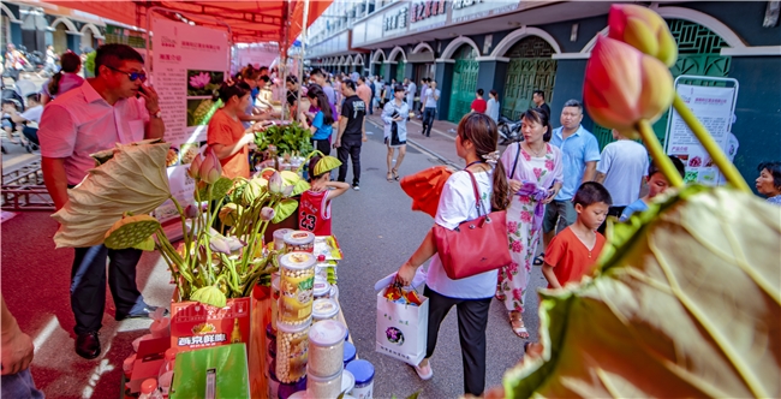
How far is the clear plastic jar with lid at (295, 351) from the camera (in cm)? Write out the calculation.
Endpoints: (293, 324), (289, 383)
Physical size: about 18.8 cm
Size in the image = sqrt((293 - 289)^2 + (383 - 324)^2) = 59 px
Focal length: about 430 px
Distance = focal length * physical size / size in the image = 430 * 18.8 / 59 = 137.0 cm
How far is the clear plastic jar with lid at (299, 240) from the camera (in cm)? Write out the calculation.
Endpoints: (283, 241), (314, 241)
Physical size: about 11.8 cm
Size in the image = 314 - 283 = 31 px
Distance = focal length * physical size / size in the image = 430 * 11.8 / 31 = 163.7 cm
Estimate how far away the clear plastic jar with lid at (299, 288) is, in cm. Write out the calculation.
Endpoints: (298, 251), (295, 325)
Physical size: about 23.0 cm
Size in the image = sqrt((298 - 295)^2 + (325 - 251)^2) = 74 px
Distance = focal length * physical size / size in the image = 430 * 23.0 / 74 = 133.6 cm
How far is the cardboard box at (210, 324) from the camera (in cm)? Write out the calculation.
Endpoints: (170, 327), (250, 321)
Physical size: about 28.3 cm
Size in the image = sqrt((250 - 170)^2 + (327 - 321)^2) = 80 px
Distance = focal length * physical size / size in the image = 430 * 28.3 / 80 = 152.1 cm
